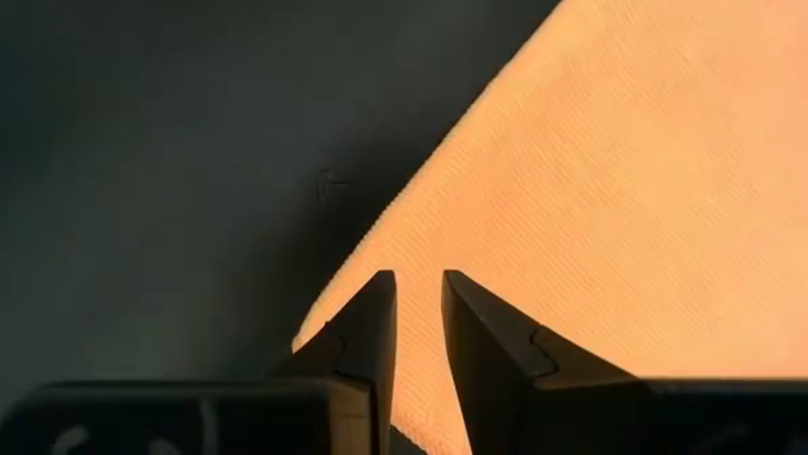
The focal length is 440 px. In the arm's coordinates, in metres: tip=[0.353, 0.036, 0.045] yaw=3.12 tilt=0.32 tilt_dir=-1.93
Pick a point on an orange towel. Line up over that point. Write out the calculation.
Orange towel: pixel (607, 193)
Going straight down, the gripper lands at: (401, 268)
Error right in the picture ~ 0.073 m
Error up in the picture ~ 0.025 m
Picture right, in the arm's axes = (cos(yaw), sin(yaw)) = (cos(3.12), sin(3.12)) = (-1.000, 0.022)
Picture up, in the arm's axes = (-sin(yaw), cos(yaw)) = (-0.022, -1.000)
Move = error right * picture right + error up * picture up = 0.073 * (-1.000, 0.022) + 0.025 * (-0.022, -1.000) = (-0.074, -0.023) m
New position = tip + move = (0.353, 0.036) + (-0.074, -0.023) = (0.279, 0.013) m
Length of the move = sqrt((-0.074)**2 + (-0.023)**2) = 0.077 m
Lined up before the move (within 0.02 m)? 0.077 >= 0.02, so no
